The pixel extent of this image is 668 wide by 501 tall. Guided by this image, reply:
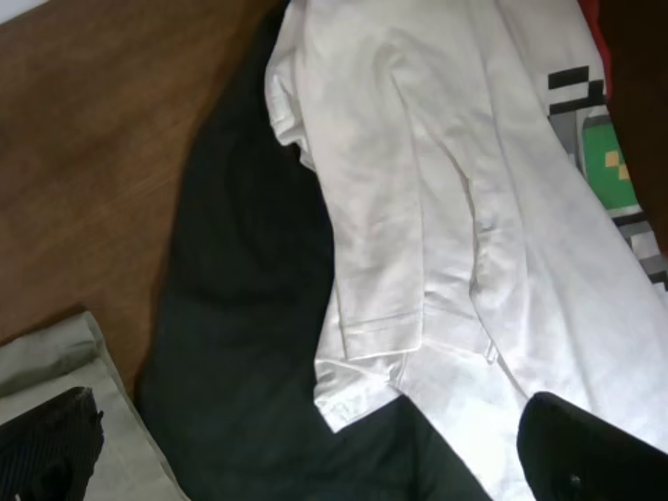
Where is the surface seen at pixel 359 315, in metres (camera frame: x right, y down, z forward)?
(0.015, 0.039, 0.275)

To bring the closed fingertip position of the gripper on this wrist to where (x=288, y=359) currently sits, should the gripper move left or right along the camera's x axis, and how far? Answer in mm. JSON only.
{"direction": "left", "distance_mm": 23}

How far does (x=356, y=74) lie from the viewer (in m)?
0.274

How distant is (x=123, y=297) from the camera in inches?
10.82

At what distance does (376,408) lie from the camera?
27.9cm

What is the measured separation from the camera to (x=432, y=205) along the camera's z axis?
0.276 metres

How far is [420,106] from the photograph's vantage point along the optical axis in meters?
0.276

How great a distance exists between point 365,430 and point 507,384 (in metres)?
0.090

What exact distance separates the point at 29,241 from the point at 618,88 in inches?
16.33

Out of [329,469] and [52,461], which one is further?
[329,469]

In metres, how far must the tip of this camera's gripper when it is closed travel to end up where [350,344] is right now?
0.182

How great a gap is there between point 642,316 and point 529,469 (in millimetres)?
234

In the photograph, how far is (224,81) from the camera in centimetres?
29.9

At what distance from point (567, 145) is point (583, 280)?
0.273 ft

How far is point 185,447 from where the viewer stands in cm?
26.6

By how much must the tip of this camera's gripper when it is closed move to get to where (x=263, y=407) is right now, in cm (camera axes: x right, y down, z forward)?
(-3.8, 6.1, 17.9)

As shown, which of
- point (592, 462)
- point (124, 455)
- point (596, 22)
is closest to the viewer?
point (592, 462)

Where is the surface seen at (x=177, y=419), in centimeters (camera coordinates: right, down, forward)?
(-9.5, 10.2, 26.8)

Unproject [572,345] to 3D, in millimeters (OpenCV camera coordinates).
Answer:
(142, 57, 275)

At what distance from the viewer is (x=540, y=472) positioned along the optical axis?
3.55 inches

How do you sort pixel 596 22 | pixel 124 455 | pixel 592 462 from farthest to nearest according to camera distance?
1. pixel 596 22
2. pixel 124 455
3. pixel 592 462

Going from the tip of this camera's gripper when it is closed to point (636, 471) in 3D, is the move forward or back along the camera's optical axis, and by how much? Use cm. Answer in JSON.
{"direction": "back", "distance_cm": 2.9}

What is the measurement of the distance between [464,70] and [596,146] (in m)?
0.096

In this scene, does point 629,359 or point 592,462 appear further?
point 629,359

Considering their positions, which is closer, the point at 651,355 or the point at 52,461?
the point at 52,461

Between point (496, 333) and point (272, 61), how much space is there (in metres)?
0.218

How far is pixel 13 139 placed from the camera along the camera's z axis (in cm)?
27.9
